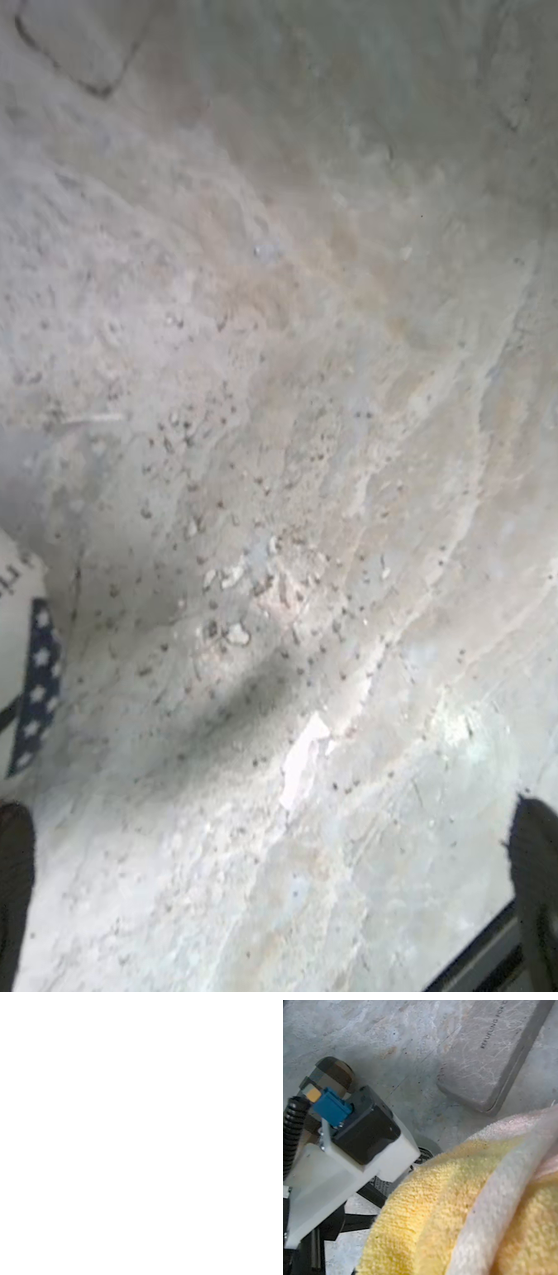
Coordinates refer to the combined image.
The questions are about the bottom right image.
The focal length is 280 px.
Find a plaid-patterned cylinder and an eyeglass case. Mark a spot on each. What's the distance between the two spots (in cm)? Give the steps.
Plaid-patterned cylinder: at (328, 1072), depth ≈ 35.1 cm
Eyeglass case: at (500, 1029), depth ≈ 27.9 cm
Gap in the image plane ≈ 20.5 cm
Depth gap = 35.1 - 27.9 = 7.2 cm
Distance = √(gap in the image plane² + depth gap²) = √(20.5² + 7.2²) = 21.7 cm
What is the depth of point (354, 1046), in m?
0.40
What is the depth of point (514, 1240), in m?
0.08
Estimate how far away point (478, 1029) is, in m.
0.29
